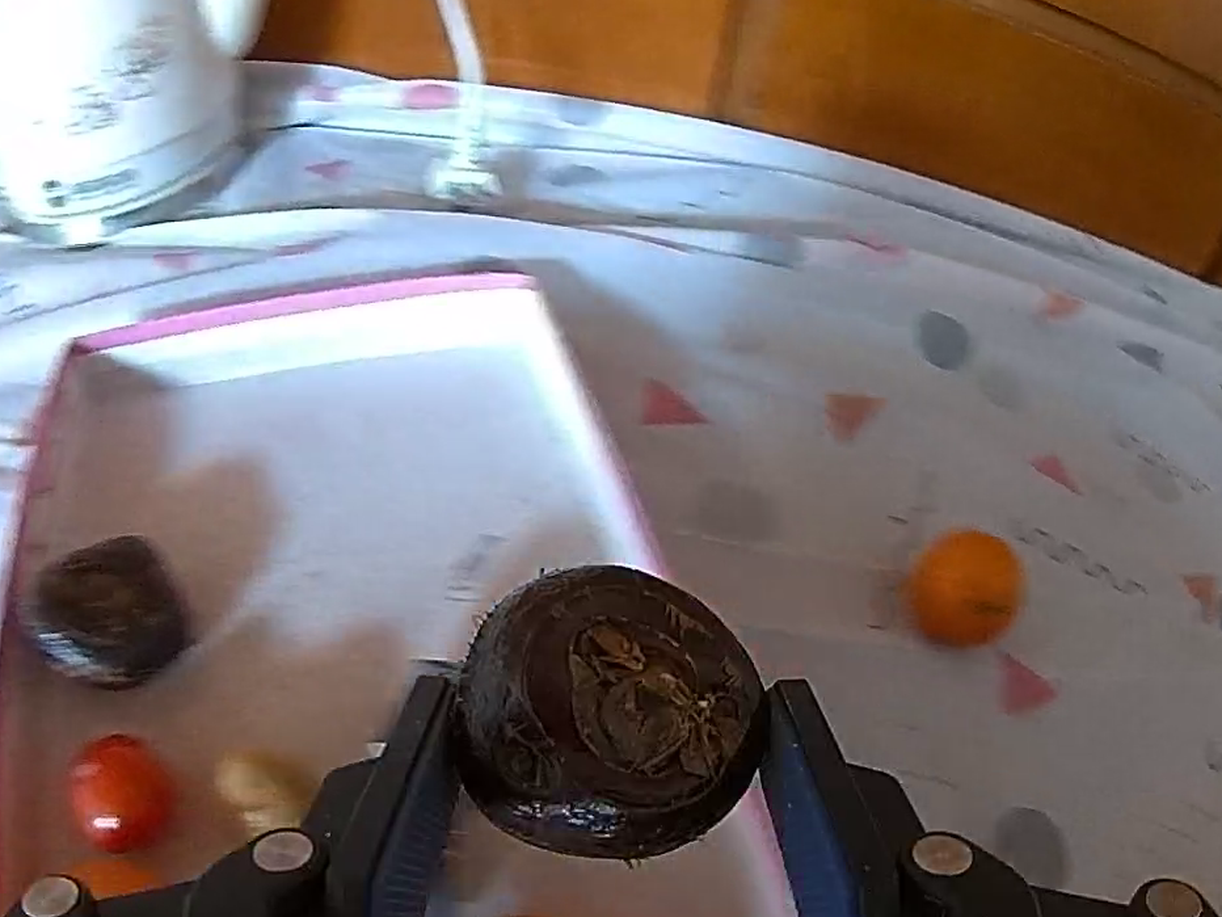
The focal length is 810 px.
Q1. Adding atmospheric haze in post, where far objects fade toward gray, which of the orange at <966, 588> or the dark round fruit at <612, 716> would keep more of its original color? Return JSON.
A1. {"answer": "the dark round fruit"}

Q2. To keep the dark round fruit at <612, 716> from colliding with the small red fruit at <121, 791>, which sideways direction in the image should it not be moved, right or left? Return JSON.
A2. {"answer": "left"}

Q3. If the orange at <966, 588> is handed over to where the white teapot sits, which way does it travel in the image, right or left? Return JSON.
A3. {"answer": "left"}

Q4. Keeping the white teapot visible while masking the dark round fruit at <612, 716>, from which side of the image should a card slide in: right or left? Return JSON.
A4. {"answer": "right"}

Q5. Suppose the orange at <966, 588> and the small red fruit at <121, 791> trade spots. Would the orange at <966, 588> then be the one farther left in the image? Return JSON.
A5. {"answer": "yes"}

